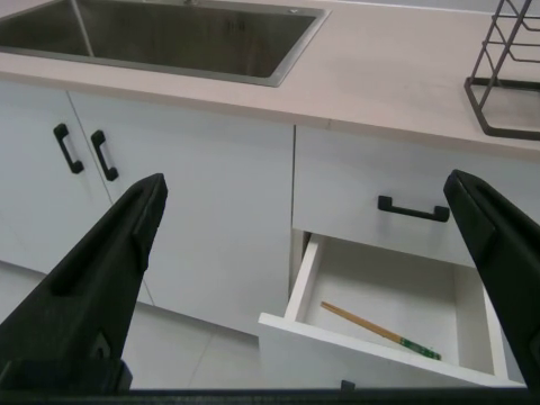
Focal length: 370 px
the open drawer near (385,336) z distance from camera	0.675 meters
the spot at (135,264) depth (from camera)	0.105 meters
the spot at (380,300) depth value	0.733 meters
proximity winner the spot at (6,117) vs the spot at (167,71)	the spot at (167,71)
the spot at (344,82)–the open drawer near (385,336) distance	0.458 meters
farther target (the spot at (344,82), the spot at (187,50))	the spot at (187,50)
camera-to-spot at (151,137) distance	0.614 meters
